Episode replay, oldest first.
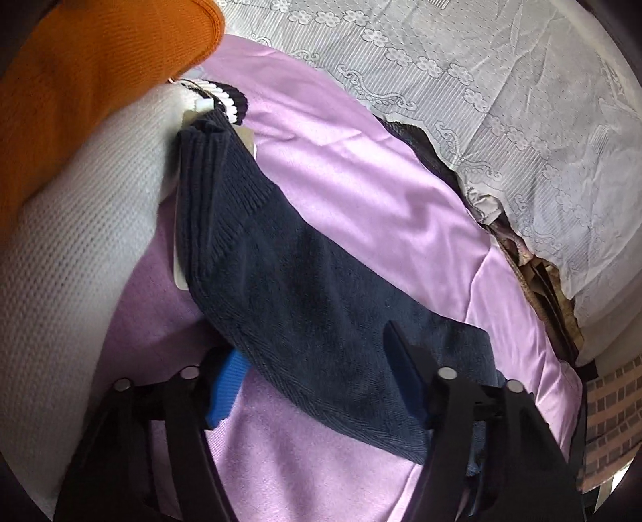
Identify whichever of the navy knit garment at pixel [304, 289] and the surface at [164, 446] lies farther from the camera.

Farther: the navy knit garment at pixel [304, 289]

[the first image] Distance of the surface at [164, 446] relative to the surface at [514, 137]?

I get 59.2 centimeters.

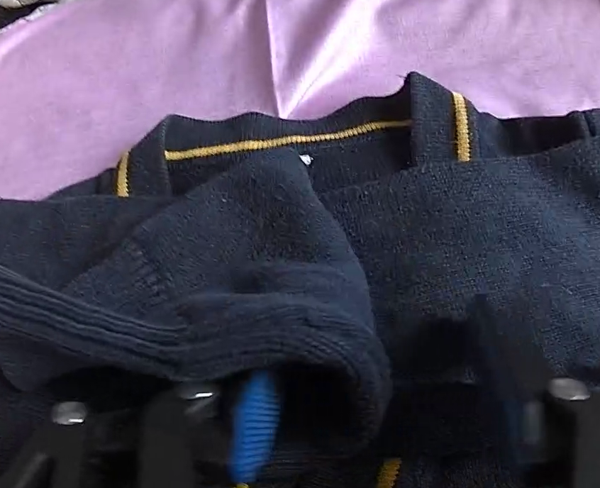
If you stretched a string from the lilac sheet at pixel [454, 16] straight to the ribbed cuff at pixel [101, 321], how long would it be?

About 24.2 centimeters.

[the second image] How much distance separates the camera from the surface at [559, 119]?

That's 15.9 centimeters.

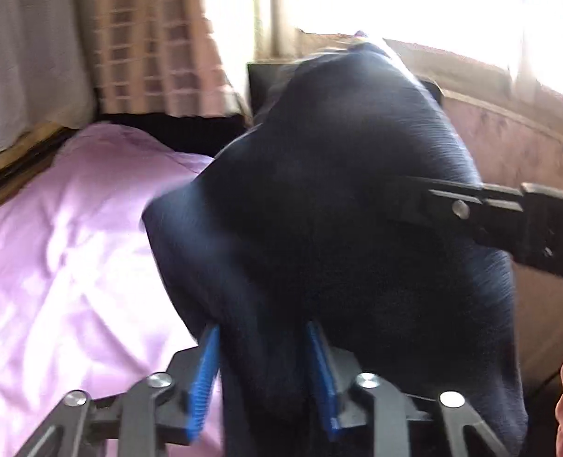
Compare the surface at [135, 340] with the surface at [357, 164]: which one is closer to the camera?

That would be the surface at [357, 164].

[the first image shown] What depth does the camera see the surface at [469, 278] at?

Close to 27.2 centimeters.

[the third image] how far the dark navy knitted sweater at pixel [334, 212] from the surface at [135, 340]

Around 18.5 centimeters.

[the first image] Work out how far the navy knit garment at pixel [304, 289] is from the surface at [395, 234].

Estimated: 13.5 centimeters.

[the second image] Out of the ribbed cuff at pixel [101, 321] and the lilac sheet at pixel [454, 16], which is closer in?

It's the ribbed cuff.

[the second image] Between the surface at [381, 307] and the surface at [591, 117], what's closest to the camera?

Closer: the surface at [381, 307]

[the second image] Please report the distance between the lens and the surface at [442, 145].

The surface at [442, 145] sits about 16.7 centimeters away.

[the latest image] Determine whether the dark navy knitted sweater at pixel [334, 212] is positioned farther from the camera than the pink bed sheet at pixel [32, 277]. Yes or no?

no

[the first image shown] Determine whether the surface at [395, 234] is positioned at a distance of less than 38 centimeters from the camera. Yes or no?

yes

